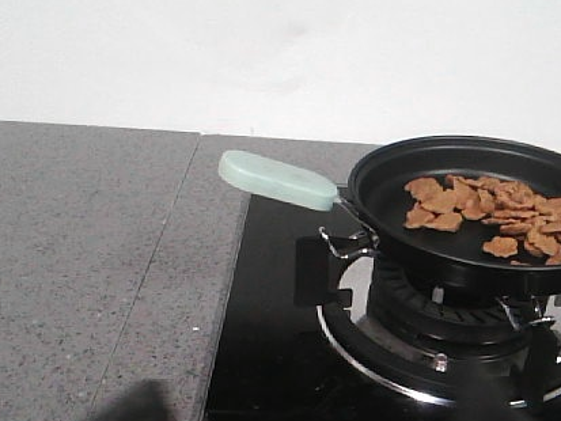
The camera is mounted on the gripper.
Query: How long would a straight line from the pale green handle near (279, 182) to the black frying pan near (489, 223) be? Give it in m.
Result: They're about 0.138 m apart.
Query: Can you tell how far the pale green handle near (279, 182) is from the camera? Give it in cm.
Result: Approximately 33.5 cm.
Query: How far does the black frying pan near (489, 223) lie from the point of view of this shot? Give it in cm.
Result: 39.8 cm from the camera.
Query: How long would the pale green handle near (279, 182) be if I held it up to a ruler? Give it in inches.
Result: close to 2.5 in
